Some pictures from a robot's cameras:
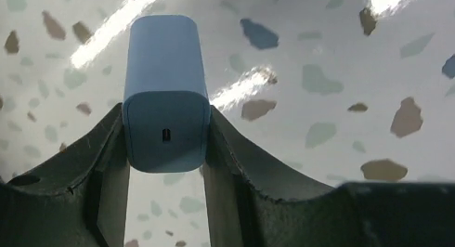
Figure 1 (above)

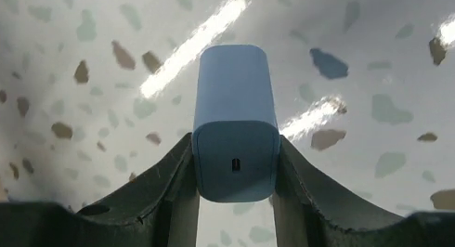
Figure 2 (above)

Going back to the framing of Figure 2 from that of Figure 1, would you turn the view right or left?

left

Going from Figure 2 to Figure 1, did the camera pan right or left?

right

